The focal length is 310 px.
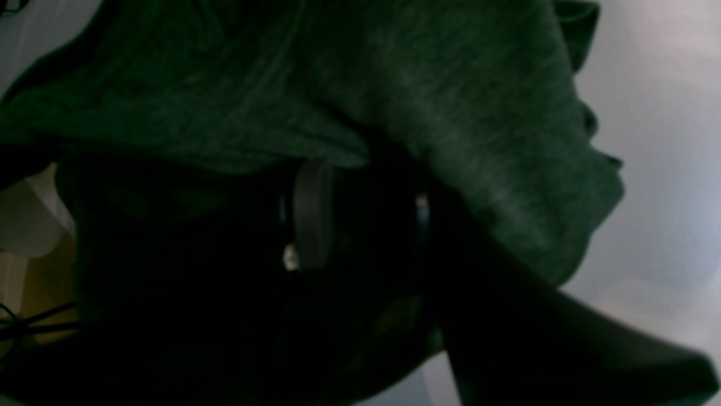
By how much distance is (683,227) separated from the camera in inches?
4.15

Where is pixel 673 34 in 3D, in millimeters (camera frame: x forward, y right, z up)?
(107, 111, 60)

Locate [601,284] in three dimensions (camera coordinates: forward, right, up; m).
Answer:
(0.110, 0.087, -0.029)

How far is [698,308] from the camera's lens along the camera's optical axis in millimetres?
104

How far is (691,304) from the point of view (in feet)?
0.342

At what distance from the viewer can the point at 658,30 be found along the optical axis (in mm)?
109

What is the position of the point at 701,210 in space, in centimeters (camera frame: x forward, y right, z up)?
(10.4, 11.6, -0.2)

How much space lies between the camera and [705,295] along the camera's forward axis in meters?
0.103

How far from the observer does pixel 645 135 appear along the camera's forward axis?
4.30 inches

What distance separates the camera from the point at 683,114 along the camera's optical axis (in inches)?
4.18

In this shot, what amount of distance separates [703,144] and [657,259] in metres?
0.043

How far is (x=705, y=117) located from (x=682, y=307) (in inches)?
2.61

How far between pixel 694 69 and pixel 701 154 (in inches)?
1.18

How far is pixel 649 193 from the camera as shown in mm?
109

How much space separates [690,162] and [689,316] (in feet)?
0.175

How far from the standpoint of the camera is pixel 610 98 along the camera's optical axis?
113mm

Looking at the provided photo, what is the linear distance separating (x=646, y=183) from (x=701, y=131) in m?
0.024
